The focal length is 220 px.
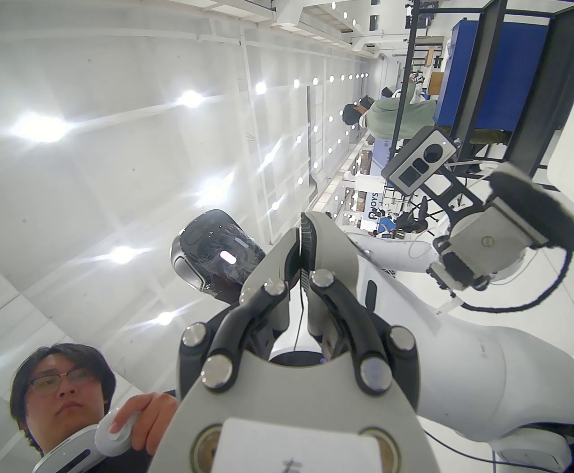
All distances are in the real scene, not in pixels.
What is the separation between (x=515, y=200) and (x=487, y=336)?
412 mm

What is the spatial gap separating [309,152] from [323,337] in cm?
683.7

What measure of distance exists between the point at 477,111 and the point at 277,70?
198.13 inches

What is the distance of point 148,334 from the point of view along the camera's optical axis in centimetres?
375.7

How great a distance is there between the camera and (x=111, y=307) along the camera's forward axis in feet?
10.821

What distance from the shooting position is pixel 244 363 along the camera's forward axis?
0.064 metres

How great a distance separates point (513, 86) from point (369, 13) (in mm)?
6873

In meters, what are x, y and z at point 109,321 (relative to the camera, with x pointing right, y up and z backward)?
(-2.929, -1.516, -3.305)

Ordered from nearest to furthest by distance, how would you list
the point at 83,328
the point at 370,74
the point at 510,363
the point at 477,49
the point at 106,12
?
the point at 510,363, the point at 477,49, the point at 106,12, the point at 83,328, the point at 370,74

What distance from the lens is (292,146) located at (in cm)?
582.0

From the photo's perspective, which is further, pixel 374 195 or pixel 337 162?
pixel 337 162

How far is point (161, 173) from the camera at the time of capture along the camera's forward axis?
11.164ft

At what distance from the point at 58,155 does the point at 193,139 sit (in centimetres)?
184.3

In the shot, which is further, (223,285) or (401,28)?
(401,28)

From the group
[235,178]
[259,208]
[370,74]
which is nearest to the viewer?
[235,178]

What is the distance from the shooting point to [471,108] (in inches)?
42.29

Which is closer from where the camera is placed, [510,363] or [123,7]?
[510,363]

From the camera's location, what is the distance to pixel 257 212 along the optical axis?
200.30 inches

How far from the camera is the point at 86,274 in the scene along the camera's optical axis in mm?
2970

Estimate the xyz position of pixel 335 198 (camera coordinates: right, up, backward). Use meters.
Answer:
(1.441, 0.947, -6.760)

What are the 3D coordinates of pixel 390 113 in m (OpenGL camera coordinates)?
(0.946, 1.085, -1.987)

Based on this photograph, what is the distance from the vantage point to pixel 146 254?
11.495ft

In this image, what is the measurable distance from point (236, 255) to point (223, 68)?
4523mm
